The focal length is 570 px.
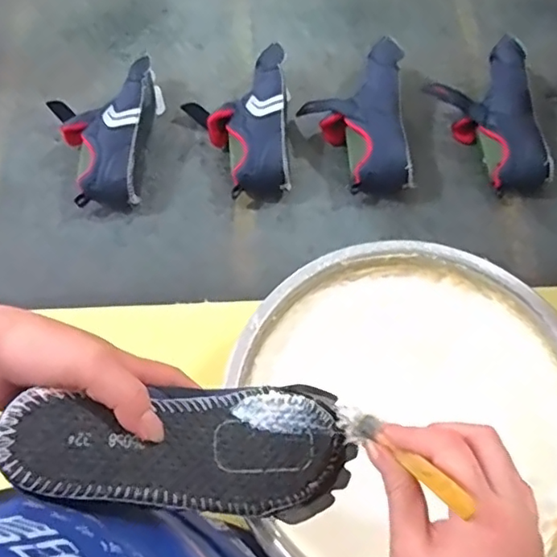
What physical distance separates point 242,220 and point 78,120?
0.826 ft

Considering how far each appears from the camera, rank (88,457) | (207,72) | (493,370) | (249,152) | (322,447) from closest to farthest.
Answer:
(88,457)
(322,447)
(493,370)
(249,152)
(207,72)

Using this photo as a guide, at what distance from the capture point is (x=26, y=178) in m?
0.77

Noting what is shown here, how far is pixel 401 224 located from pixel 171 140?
0.34 m

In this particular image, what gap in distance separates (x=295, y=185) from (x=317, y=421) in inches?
17.32

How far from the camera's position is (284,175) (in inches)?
28.16

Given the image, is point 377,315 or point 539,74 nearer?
point 377,315

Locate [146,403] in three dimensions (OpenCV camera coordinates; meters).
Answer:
(-0.076, 0.072, 0.324)

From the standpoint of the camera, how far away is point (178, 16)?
90.2cm

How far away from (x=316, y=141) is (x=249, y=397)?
1.677 feet

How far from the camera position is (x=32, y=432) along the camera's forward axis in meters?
0.30

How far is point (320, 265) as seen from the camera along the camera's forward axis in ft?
1.85

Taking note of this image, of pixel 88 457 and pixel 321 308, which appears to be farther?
pixel 321 308

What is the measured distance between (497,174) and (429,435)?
1.755ft

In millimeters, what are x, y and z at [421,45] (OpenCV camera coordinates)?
(221, -361, 876)

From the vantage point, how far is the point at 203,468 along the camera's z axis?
336 mm

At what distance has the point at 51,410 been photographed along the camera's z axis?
1.024 ft

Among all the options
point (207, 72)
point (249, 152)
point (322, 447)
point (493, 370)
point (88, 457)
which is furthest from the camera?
point (207, 72)

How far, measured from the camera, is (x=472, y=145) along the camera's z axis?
794 mm

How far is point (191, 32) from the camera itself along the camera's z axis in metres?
0.89

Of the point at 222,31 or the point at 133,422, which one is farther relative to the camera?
the point at 222,31

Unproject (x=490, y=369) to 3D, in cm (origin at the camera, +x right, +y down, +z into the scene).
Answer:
(21.3, 9.1, 56.8)

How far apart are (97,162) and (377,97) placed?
0.37m
